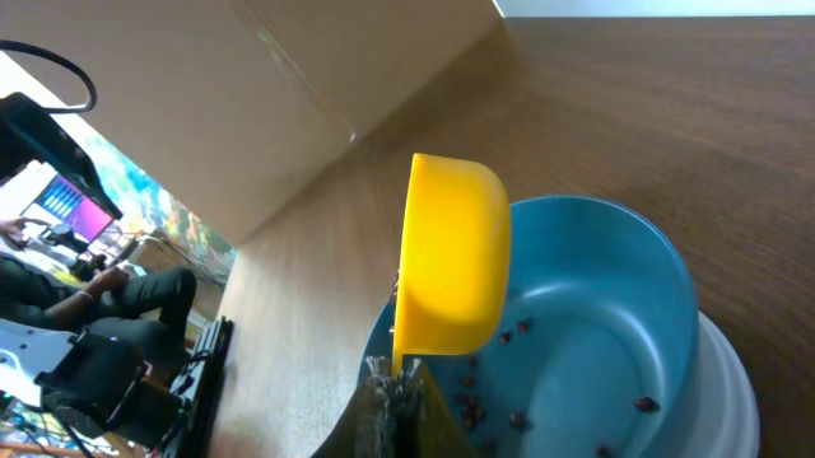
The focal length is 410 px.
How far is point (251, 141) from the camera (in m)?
0.914
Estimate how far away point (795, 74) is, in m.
0.312
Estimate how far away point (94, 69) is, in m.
0.807
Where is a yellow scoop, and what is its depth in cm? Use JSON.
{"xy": [453, 265], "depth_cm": 10.1}
